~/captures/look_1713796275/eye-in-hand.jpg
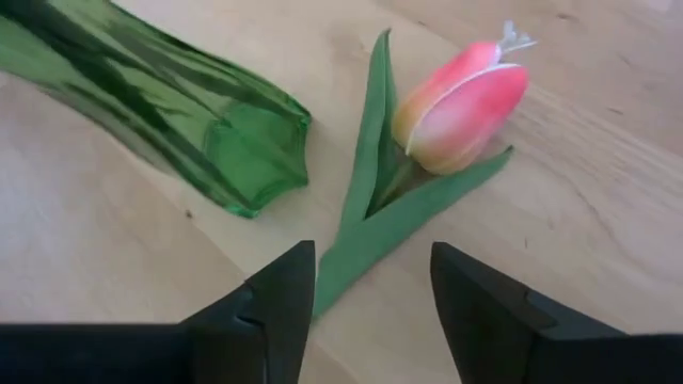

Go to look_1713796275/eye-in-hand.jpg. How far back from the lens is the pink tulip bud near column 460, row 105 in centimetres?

Looking through the camera, the pink tulip bud near column 460, row 105 is about 10.7 cm away.

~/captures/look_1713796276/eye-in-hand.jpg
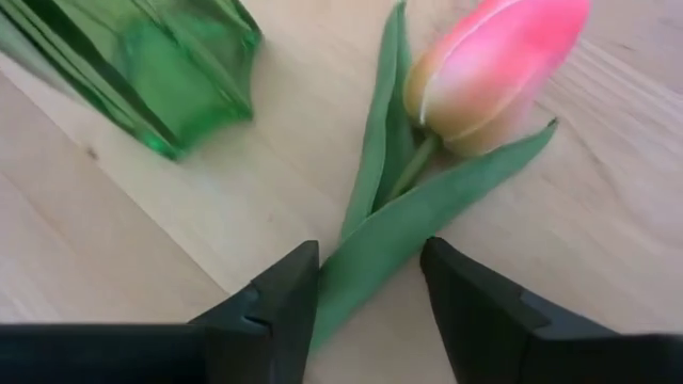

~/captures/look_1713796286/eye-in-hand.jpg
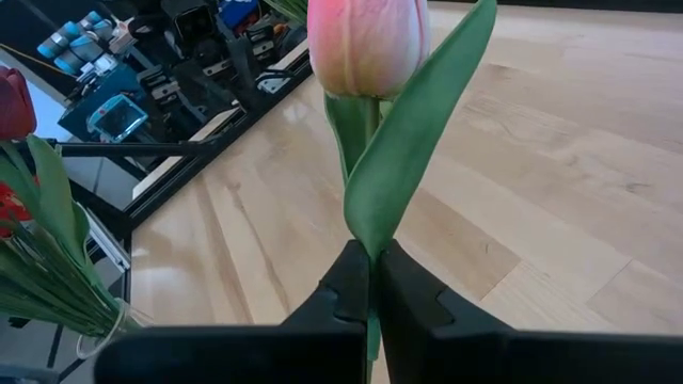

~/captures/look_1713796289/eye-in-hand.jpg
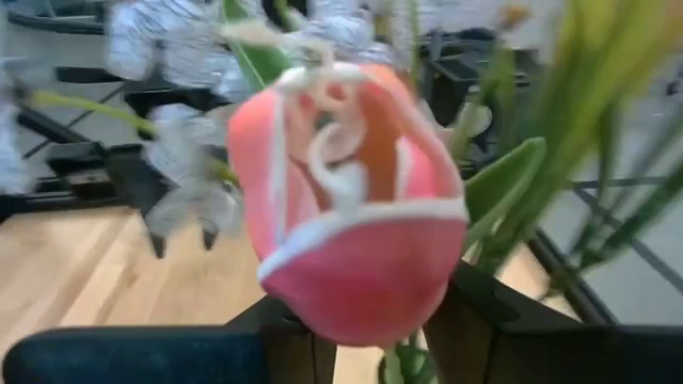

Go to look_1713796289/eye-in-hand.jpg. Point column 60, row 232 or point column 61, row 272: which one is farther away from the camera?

As for point column 60, row 232 and point column 61, row 272, the farther away is point column 60, row 232.

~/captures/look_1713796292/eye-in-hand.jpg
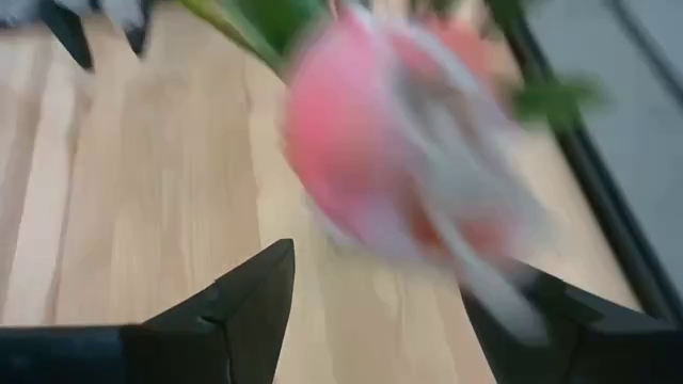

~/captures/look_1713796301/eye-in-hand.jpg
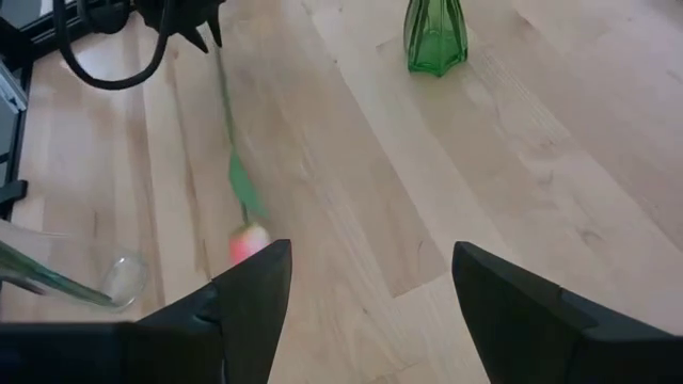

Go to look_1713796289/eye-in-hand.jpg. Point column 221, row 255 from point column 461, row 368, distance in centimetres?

The estimated distance from point column 461, row 368 to point column 221, row 255 is 42.3 cm.

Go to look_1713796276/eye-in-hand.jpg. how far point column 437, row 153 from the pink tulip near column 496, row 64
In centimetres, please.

Going straight from point column 437, row 153 to the pink tulip near column 496, row 64 covers 2.8 cm.

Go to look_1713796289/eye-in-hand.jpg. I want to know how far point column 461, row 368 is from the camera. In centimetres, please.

The image puts point column 461, row 368 at a depth of 7.0 cm.

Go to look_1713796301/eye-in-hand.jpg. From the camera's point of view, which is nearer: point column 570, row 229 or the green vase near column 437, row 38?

Looking at point column 570, row 229 and the green vase near column 437, row 38, the camera sits closer to point column 570, row 229.

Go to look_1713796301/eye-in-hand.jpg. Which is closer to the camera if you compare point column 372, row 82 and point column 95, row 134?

Between point column 372, row 82 and point column 95, row 134, the lens is nearest to point column 372, row 82.

